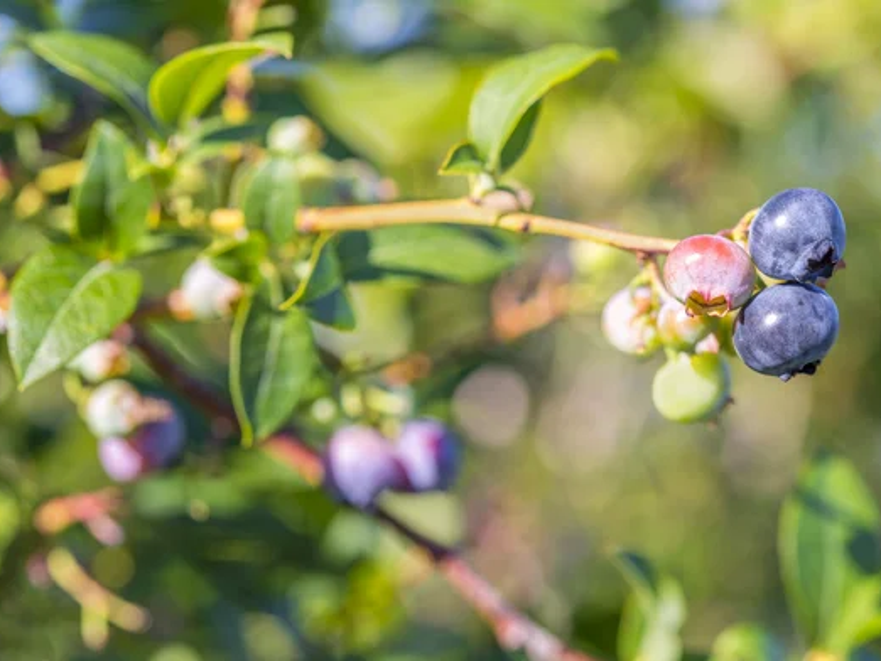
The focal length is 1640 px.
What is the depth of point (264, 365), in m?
0.248
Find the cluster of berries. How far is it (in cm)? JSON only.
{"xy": [745, 287], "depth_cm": 21.3}
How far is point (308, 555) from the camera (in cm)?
39.4
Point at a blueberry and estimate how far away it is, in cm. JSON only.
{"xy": [787, 329], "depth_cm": 20.7}
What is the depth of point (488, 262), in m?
0.281
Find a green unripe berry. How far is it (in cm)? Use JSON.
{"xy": [692, 386], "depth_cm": 23.5}
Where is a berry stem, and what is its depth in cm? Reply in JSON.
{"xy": [464, 218], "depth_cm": 23.3}
